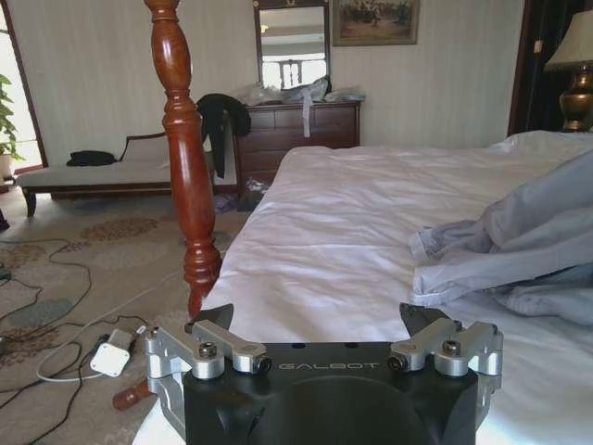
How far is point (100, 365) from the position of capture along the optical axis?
119.7 cm

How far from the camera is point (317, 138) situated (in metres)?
3.343

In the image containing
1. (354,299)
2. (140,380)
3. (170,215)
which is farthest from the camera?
(170,215)

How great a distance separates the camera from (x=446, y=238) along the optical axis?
0.509 metres

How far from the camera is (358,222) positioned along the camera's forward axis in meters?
0.682

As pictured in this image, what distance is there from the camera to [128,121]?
3.826 m

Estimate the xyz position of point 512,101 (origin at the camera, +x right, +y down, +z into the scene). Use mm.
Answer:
(2139, -1255, 3616)

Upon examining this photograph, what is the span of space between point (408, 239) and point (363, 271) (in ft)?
0.516

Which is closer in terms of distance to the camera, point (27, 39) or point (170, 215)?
point (170, 215)

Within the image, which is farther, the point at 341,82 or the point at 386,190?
the point at 341,82

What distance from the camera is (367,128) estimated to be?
3.783 metres

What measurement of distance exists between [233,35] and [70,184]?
2071 mm

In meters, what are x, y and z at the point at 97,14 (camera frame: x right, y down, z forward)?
(-1.961, -2.080, 3.531)

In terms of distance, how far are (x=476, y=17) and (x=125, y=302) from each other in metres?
3.852

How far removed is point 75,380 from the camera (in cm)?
122.4

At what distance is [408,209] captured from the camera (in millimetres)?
786

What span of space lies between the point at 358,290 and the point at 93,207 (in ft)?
12.482
